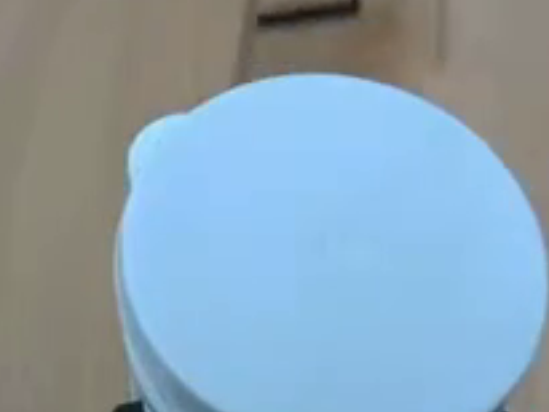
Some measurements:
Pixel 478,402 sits 2.8 in from the camera.
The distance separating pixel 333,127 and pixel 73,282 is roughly 6.2 in.
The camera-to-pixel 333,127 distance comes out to 3.3 in.
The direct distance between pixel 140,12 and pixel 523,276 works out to 8.5 in.
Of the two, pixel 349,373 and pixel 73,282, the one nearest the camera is pixel 349,373.
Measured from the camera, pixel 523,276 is 3.0 in away.
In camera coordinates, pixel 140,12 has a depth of 10.7 in.
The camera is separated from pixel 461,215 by 3.1 in.
